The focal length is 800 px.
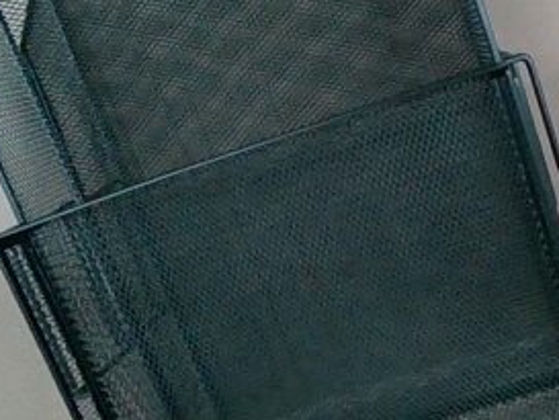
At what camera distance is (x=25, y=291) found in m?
0.398

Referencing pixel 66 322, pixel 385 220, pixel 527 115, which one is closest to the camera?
pixel 527 115

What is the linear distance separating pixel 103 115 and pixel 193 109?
0.057 meters

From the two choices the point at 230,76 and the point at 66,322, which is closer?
the point at 66,322

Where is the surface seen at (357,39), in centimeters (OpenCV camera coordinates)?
(4.8, -10.3, 47.9)

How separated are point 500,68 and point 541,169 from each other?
0.052 m

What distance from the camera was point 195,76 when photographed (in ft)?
1.644

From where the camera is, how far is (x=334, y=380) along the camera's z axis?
0.521 m

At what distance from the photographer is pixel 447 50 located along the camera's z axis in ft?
1.549

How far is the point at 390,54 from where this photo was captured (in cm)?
47.8

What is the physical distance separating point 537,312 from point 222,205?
0.211m

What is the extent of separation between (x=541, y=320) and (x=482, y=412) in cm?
7.4

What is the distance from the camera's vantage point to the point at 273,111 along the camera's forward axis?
1.633ft

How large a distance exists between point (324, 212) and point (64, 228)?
0.156 m

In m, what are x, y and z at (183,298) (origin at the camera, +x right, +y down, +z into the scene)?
(-0.060, 0.057, 0.529)

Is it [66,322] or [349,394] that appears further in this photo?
[349,394]

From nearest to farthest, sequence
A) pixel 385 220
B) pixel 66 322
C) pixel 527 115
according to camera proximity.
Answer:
pixel 527 115, pixel 66 322, pixel 385 220

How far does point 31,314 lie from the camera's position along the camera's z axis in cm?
40.0

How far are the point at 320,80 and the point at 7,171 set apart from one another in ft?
0.613

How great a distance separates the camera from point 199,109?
1.658ft

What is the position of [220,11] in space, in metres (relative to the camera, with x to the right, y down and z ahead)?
(-0.035, -0.121, 0.490)

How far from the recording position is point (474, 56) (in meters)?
0.470
